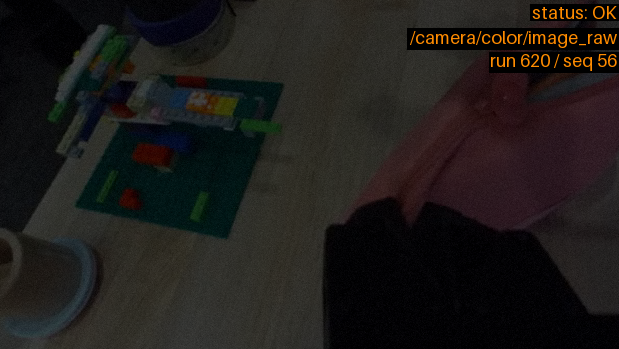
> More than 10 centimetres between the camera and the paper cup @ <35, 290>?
yep
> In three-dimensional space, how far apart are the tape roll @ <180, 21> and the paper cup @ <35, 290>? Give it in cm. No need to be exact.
27 centimetres
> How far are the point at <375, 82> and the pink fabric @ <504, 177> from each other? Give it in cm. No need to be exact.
16 centimetres
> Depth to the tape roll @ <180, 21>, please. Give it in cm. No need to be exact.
37 centimetres
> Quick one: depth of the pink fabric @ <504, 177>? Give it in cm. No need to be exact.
21 centimetres
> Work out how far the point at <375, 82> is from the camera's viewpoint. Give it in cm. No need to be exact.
34 centimetres
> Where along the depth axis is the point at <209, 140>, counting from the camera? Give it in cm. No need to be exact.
34 centimetres
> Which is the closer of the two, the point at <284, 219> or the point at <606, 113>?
the point at <606, 113>
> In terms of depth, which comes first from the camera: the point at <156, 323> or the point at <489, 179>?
the point at <489, 179>
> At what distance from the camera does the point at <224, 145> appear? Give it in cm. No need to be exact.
34 centimetres
